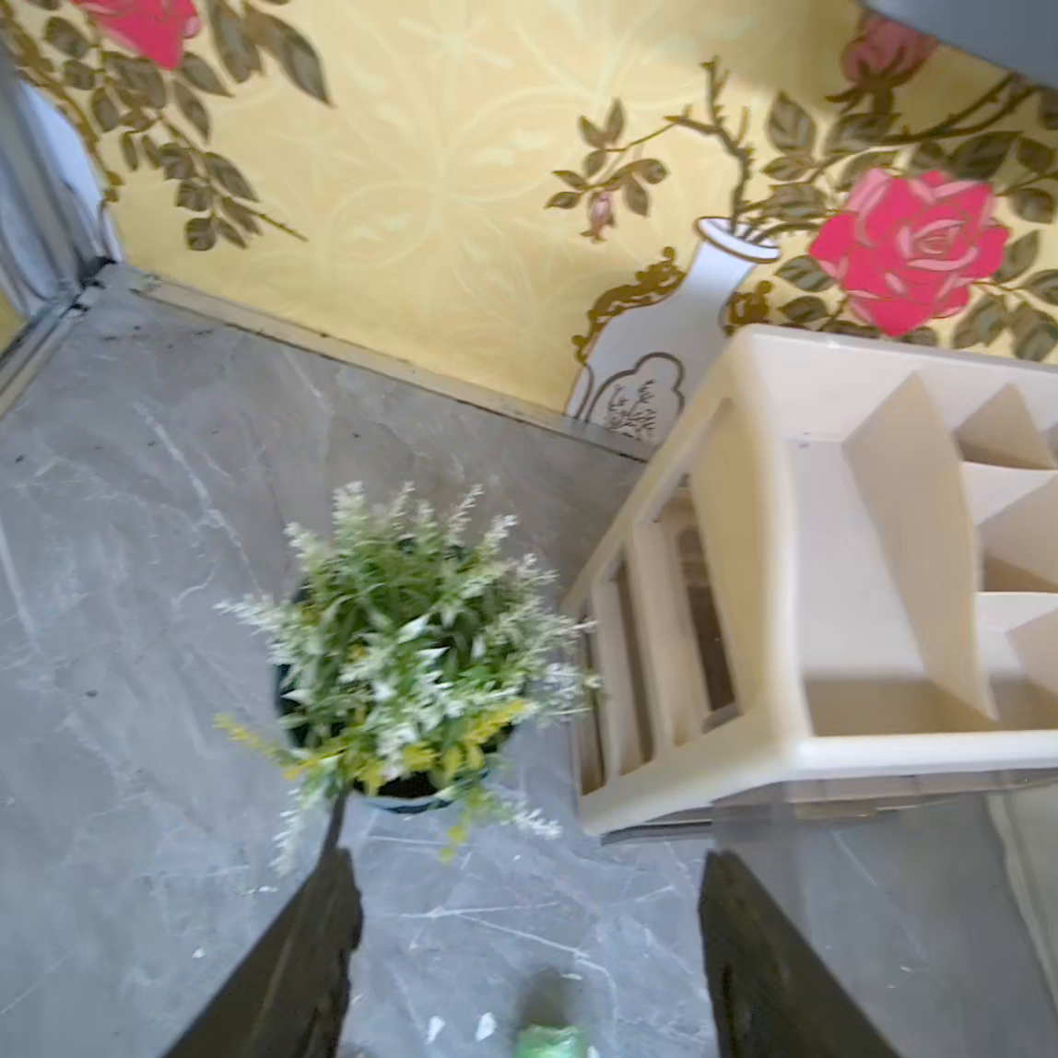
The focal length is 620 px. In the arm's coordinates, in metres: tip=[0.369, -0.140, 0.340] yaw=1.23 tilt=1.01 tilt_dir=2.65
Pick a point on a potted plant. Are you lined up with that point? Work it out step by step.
Potted plant: pixel (420, 635)
Spot straight below the gripper: (390, 912)
Error right in the image ≈ -0.008 m (as if seen from straight overhead; perspective puts the point's pixel right of the landing spot)
Error up in the image ≈ 0.098 m
Image right, in the arm's axes = (cos(yaw), sin(yaw)) = (cos(1.23), sin(1.23)) = (0.334, 0.942)
Image up, in the arm's axes = (-sin(yaw), cos(yaw)) = (-0.942, 0.334)
Move = error right * image right + error up * image up = -0.008 * (0.334, 0.942) + 0.098 * (-0.942, 0.334) = (-0.095, 0.025) m
Target = tip + move = (0.369, -0.140) + (-0.095, 0.025) = (0.274, -0.115) m
Length of the move = sqrt((-0.095)^2 + 0.025^2) = 0.098 m
Lined up (within 0.02 m)? 0.098 >= 0.02, so no
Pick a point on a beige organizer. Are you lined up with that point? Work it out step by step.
Beige organizer: pixel (881, 585)
Spot straight below the gripper: (390, 912)
Error right in the image ≈ 0.188 m
Error up in the image ≈ 0.116 m
Image right, in the arm's axes = (cos(yaw), sin(yaw)) = (cos(1.23), sin(1.23)) = (0.334, 0.942)
Image up, in the arm's axes = (-sin(yaw), cos(yaw)) = (-0.942, 0.334)
Move = error right * image right + error up * image up = 0.188 * (0.334, 0.942) + 0.116 * (-0.942, 0.334) = (-0.046, 0.216) m
Target = tip + move = (0.369, -0.140) + (-0.046, 0.216) = (0.323, 0.076) m
Length of the move = sqrt((-0.046)^2 + 0.216^2) = 0.221 m
Lined up (within 0.02 m)? 0.221 >= 0.02, so no
